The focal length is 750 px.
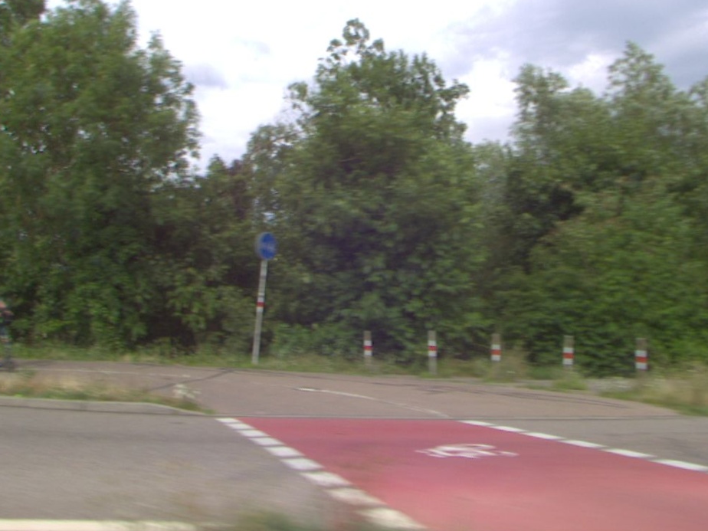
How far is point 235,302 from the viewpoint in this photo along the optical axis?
17.5 m

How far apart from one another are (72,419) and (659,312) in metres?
12.9

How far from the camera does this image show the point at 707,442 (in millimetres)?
8576

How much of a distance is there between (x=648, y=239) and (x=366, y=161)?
22.7ft

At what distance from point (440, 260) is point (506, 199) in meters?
7.24

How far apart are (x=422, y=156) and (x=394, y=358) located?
4.61 meters

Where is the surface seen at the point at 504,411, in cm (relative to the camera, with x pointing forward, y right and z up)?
(1127, 228, -211)

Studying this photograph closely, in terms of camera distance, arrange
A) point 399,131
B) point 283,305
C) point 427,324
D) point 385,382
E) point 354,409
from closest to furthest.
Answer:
point 354,409
point 385,382
point 399,131
point 427,324
point 283,305

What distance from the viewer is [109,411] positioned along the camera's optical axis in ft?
36.6

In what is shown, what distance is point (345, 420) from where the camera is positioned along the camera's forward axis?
10364mm

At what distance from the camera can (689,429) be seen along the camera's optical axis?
9.67m

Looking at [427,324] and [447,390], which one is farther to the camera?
[427,324]

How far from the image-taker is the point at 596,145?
774 inches

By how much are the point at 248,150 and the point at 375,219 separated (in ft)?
36.4

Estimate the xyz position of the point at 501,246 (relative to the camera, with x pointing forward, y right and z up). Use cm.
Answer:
(2394, 470, 57)

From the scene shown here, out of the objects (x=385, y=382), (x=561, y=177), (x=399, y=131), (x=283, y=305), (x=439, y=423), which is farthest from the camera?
(x=561, y=177)

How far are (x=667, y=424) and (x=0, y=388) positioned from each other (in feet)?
33.5

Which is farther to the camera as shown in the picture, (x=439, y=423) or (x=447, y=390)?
(x=447, y=390)

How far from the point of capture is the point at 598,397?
12.8 metres

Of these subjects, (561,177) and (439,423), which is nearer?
(439,423)

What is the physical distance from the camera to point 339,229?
16.8m

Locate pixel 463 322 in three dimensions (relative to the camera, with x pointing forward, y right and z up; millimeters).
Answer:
(20721, 3041, -1498)

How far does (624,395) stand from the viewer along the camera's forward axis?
12640 millimetres
